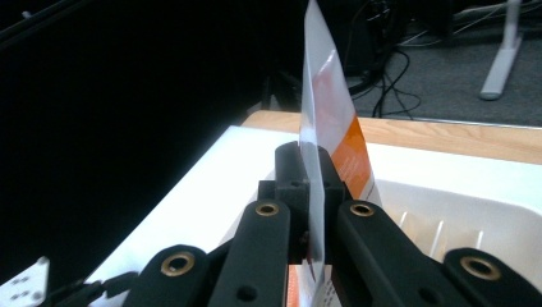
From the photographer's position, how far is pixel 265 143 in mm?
518

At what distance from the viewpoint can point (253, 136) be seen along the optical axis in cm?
55.2

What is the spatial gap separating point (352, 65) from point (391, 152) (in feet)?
4.58

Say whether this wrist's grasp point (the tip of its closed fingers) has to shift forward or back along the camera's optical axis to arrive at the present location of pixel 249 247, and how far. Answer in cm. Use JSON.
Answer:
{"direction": "back", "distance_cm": 5.3}

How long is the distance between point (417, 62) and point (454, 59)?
0.18m

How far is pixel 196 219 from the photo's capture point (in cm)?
44.9

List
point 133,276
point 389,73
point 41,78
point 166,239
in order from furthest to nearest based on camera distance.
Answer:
point 389,73 → point 41,78 → point 166,239 → point 133,276

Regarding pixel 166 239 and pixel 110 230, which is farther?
pixel 110 230

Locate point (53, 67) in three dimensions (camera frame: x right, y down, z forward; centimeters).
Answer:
(-57.0, -22.5, 72.2)

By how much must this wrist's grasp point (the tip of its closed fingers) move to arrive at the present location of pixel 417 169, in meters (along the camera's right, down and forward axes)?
(0.176, 0.014, 0.236)

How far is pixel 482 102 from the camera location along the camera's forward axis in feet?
3.90

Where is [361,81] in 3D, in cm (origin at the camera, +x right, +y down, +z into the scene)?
(53.7, -42.6, 164.4)

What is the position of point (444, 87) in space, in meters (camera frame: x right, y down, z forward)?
(0.846, -0.319, 1.345)

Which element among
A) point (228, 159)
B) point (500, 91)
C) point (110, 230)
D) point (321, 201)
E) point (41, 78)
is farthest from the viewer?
point (500, 91)

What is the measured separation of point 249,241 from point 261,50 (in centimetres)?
143.1

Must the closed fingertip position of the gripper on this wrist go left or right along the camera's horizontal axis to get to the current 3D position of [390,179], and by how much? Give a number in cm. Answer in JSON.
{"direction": "right", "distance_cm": 9.4}

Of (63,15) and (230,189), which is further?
(63,15)

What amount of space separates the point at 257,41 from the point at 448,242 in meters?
1.31

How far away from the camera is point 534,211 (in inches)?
6.98

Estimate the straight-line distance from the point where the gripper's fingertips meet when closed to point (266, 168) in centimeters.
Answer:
35.6

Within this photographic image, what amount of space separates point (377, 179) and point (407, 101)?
4.315ft

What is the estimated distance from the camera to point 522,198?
0.27m

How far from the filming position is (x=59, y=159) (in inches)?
30.01

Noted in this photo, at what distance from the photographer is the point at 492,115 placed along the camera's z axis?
3.670ft

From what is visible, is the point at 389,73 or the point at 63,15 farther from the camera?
the point at 389,73

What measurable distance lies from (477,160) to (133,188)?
0.93 m

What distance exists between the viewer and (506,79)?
1.22 meters
